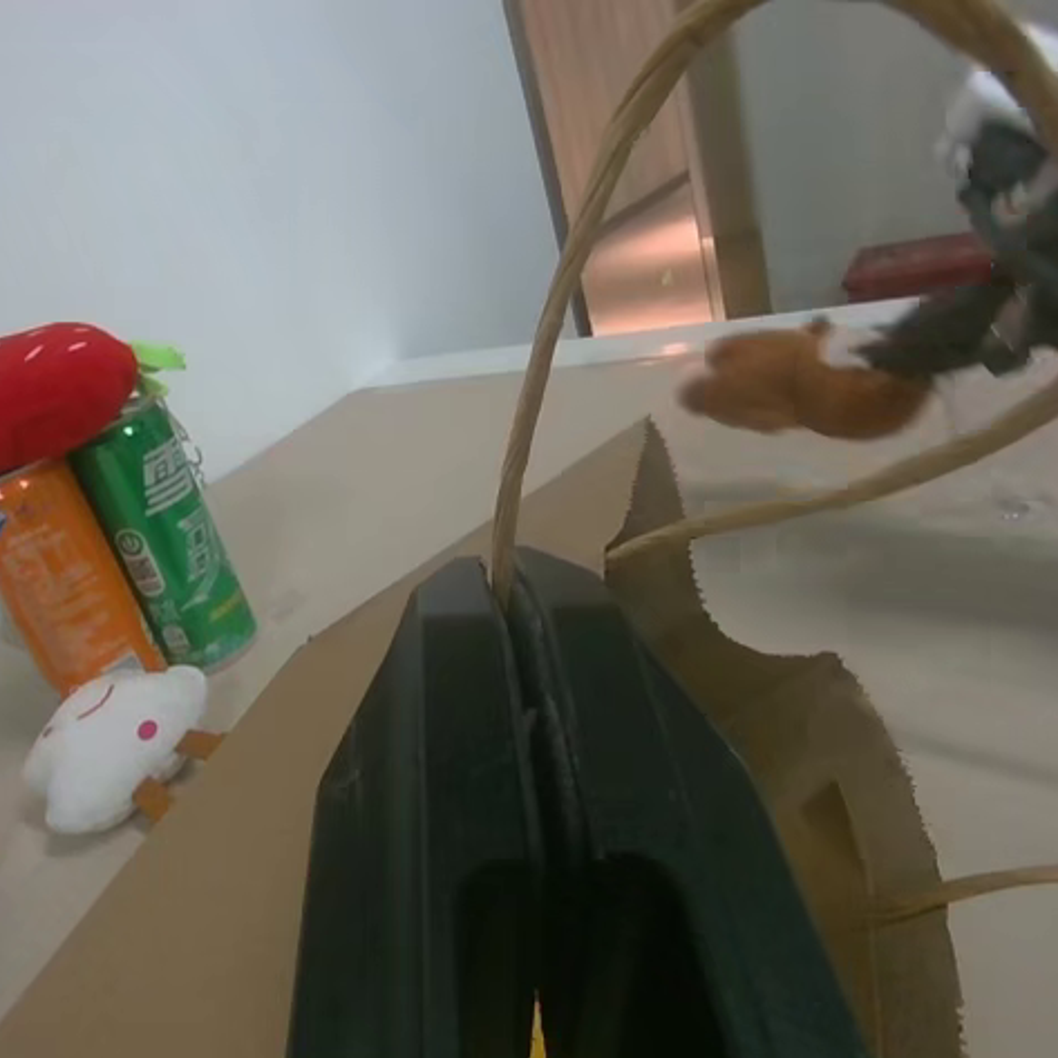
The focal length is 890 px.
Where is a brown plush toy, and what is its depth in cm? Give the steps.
Location: (768, 381)
Edge pixels: (708, 368), (928, 389)
Size in the image = √((928 - 708)² + (389 - 368)²) = 221 px
True size ≈ 9.3 cm
Distance from the camera = focal length × true size / size in the image = 890 × 9.3 / 221 = 37.5 cm
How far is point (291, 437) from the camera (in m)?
0.852
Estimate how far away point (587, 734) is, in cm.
6.4
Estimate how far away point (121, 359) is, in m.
0.419
